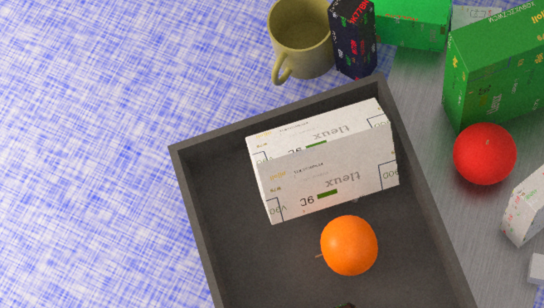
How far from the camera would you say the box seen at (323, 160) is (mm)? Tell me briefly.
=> Depth: 1133 mm.
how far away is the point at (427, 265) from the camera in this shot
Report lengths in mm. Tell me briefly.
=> Somewhere near 1183 mm.
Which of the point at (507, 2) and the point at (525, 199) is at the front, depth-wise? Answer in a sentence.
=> The point at (525, 199) is closer to the camera.
